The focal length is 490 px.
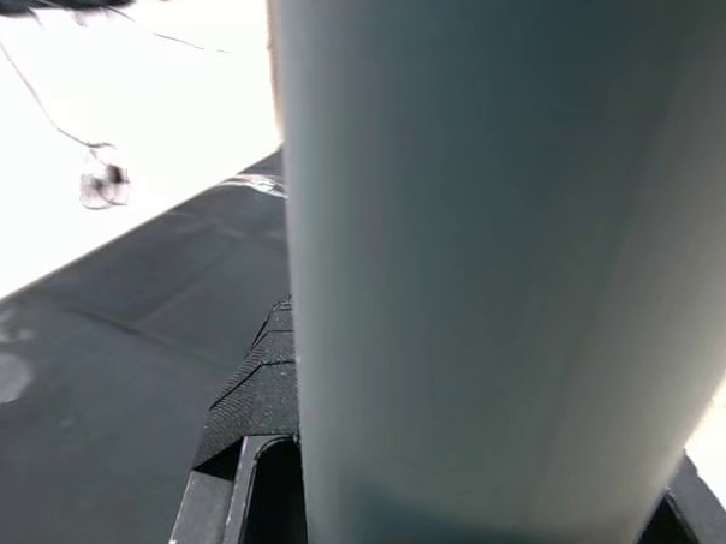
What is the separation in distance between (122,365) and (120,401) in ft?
0.14

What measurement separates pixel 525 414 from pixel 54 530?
35.6cm

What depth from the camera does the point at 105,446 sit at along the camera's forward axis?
0.35 m

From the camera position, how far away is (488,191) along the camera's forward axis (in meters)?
0.04

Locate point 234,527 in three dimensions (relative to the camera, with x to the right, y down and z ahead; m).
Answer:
(-0.015, 0.031, 0.058)

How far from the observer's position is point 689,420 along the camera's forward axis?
5.1cm

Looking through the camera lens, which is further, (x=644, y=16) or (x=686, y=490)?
(x=686, y=490)

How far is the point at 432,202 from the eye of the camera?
41 millimetres

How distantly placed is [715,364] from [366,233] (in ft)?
0.12

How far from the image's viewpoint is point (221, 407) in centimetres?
6.9

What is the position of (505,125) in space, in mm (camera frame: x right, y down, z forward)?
(11, -11, 37)

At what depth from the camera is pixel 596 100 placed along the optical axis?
35mm

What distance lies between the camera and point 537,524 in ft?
0.18

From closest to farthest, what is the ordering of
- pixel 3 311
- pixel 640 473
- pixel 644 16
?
pixel 644 16
pixel 640 473
pixel 3 311

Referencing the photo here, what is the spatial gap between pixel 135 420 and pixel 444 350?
38.5 cm

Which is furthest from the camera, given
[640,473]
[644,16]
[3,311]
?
[3,311]

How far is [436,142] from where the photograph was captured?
39mm

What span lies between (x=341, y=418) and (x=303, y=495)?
1.7cm

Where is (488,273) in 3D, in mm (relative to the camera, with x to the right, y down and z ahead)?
(11, 0, 42)

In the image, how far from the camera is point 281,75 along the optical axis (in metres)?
0.05

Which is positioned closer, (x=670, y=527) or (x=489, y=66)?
(x=489, y=66)
